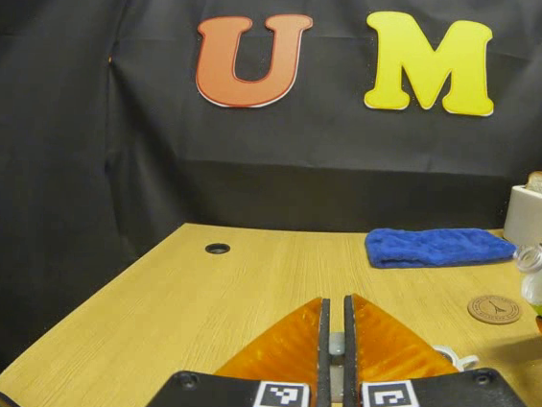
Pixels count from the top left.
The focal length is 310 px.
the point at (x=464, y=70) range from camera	22.6 in
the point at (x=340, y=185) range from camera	27.2 in
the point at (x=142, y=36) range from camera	27.2 in
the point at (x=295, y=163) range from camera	27.6 in
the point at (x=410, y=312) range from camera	15.3 in
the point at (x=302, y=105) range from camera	26.9 in
